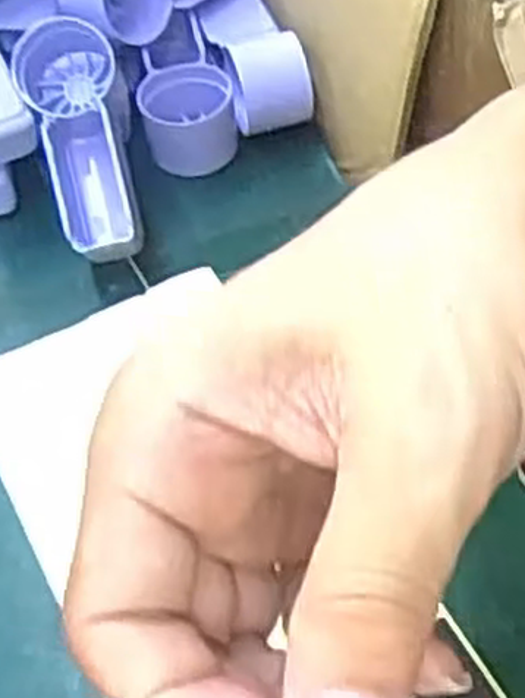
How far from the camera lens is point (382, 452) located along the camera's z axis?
179mm

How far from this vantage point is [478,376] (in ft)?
0.571

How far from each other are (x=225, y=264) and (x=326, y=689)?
289mm

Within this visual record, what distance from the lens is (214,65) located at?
0.480 metres

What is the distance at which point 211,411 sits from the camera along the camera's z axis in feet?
0.630

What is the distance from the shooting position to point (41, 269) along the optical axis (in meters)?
0.458

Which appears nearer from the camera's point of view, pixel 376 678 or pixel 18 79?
pixel 376 678

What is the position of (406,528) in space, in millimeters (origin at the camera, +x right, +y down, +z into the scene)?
(23, 29, 174)

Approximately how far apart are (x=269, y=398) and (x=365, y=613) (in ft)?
0.137

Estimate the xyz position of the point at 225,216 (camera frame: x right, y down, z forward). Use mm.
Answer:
(-15, -56, 460)

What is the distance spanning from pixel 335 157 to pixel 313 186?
27 millimetres

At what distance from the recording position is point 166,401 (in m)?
0.191

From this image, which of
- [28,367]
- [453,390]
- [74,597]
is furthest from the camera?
[28,367]

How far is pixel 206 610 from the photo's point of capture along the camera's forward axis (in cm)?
21.4

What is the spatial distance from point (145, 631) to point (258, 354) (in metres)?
0.053

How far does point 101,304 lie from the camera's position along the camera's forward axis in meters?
0.440

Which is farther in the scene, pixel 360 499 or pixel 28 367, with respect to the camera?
pixel 28 367

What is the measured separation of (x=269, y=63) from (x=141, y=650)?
336 millimetres

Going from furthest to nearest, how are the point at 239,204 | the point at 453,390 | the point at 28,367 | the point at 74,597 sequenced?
1. the point at 239,204
2. the point at 28,367
3. the point at 74,597
4. the point at 453,390

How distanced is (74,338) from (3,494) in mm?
68

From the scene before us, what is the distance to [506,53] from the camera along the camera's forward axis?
0.362 meters

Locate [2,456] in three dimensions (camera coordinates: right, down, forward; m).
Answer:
(-0.093, 0.039, 0.396)
